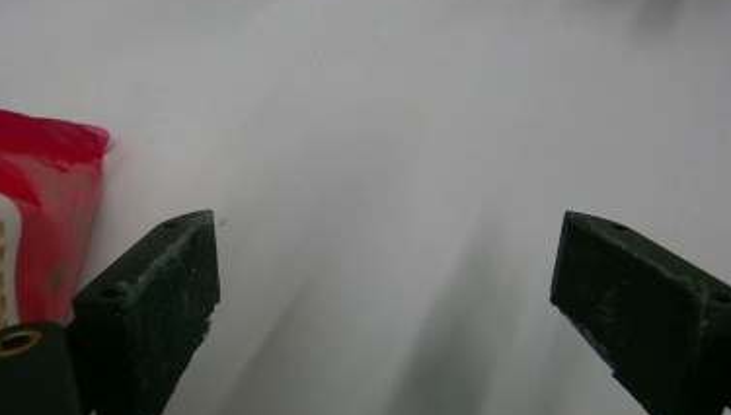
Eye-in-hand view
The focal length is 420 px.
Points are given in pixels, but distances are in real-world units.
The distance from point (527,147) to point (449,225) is 4.7 centimeters.
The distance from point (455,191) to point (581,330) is 6.8 centimeters.
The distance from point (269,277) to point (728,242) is 15.0 centimeters.
